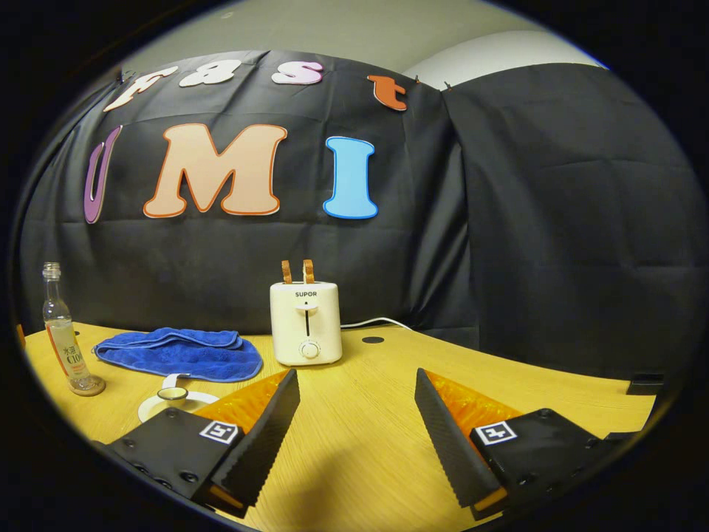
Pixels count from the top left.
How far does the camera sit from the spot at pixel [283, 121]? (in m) Around 0.639 meters.
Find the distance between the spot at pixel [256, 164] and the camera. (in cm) 61.1 centimeters.
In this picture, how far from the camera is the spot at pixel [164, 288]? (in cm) I'd estimate 52.2 centimeters.
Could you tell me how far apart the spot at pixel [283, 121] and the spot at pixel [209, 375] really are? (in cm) Close to 82.8 centimeters.
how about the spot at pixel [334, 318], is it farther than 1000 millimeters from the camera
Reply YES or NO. NO
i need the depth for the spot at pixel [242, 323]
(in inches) The depth is 25.1 inches.
